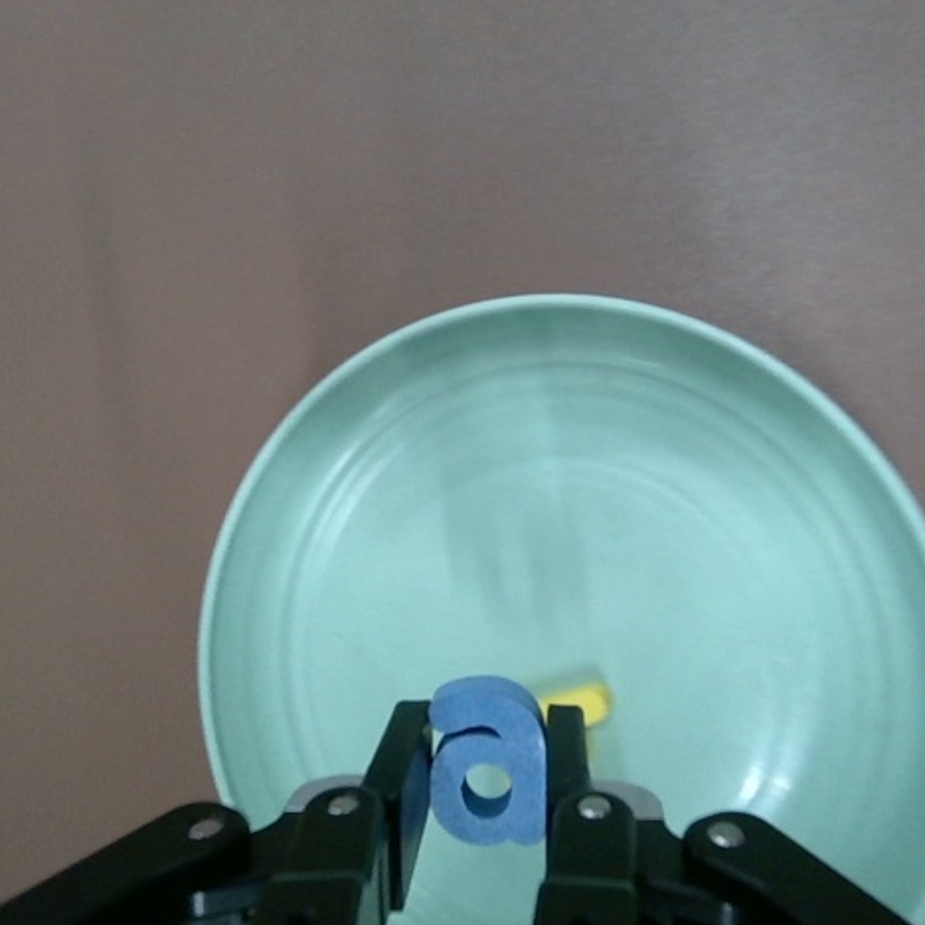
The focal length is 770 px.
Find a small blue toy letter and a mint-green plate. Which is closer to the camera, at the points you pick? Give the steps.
Small blue toy letter: pixel (487, 716), depth ≈ 14.9 cm
Mint-green plate: pixel (540, 493), depth ≈ 21.4 cm
Depths: 14.9 < 21.4
Closer: small blue toy letter
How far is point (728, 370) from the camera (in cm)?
18.6
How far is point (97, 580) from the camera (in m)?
0.263
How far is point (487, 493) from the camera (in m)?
0.218
